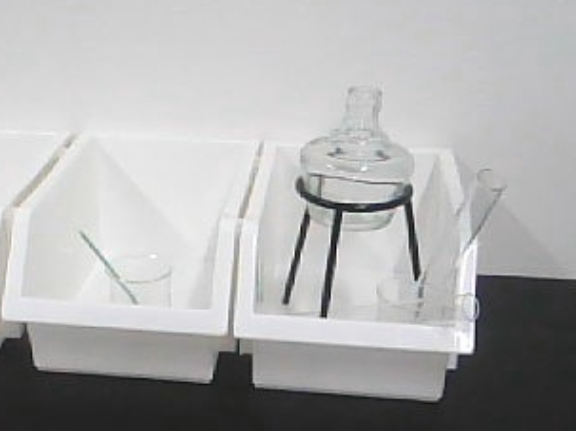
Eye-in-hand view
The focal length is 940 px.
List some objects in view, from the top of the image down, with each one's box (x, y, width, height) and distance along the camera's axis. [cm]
clear glass bottle: [300, 85, 114, 147], 61.6 cm
white plastic bin: [2, 135, 257, 247], 79.3 cm
white plastic bin: [234, 144, 243, 257], 60.8 cm
clear glass beaker: [108, 253, 65, 55], 70.2 cm

